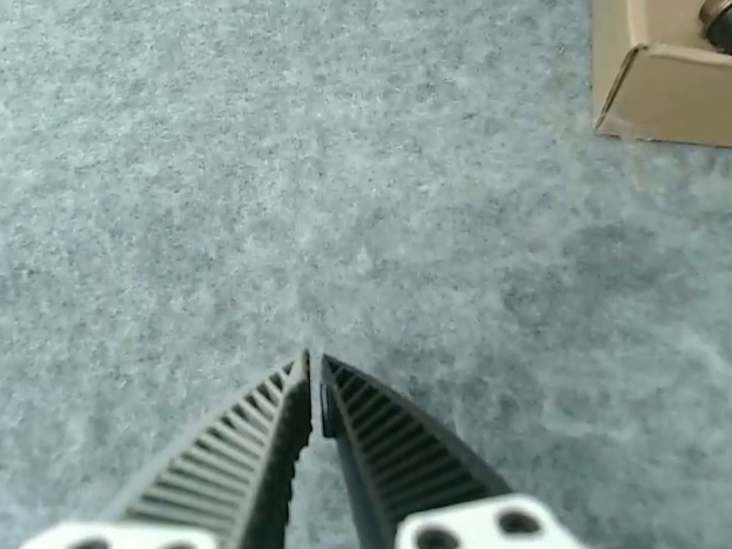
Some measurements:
- closer one (pixel 214,193, pixel 512,511): pixel 512,511
- pixel 393,503 range from camera: 8.3 cm
- pixel 461,475 camera distance: 8.7 cm
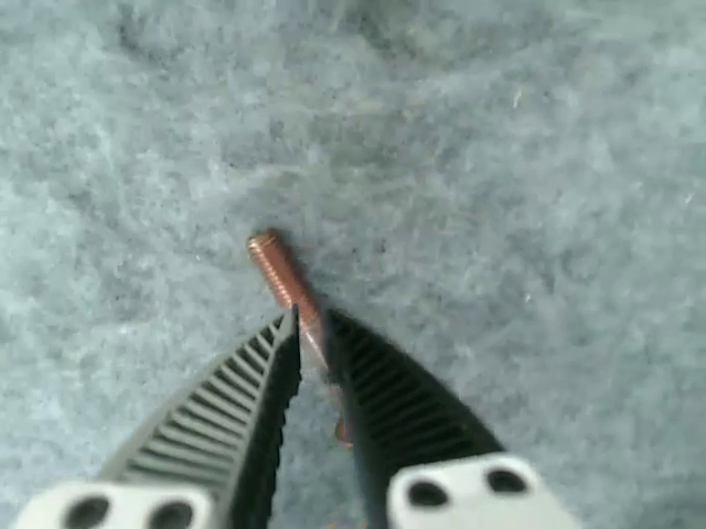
- pixel 665,33 range from camera: 12.7 cm
- pixel 211,169 camera distance: 13.5 cm
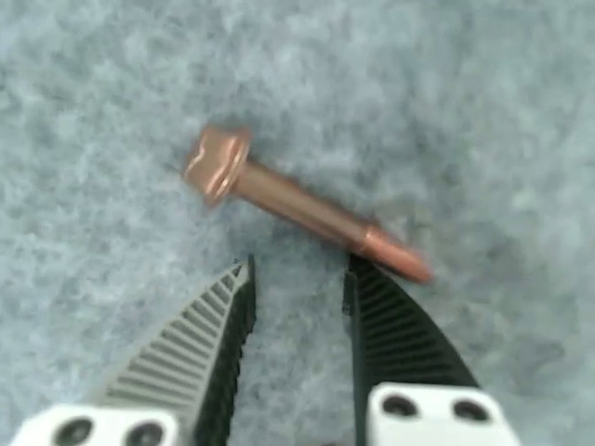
- pixel 6,37 range from camera: 9.5 cm
- pixel 361,185 camera distance: 11.5 cm
